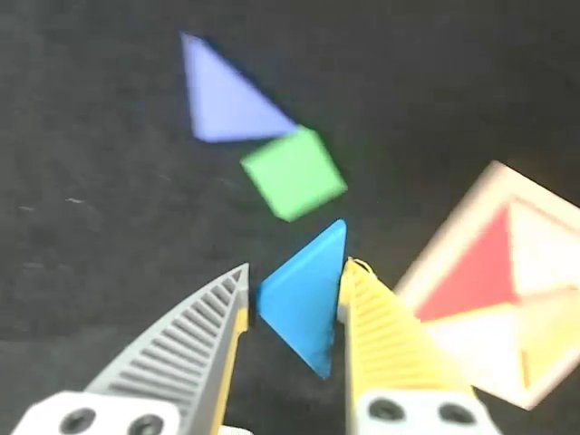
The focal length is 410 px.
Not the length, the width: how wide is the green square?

It's about 4.0 cm across.

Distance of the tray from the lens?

The tray sits about 21.7 cm away.

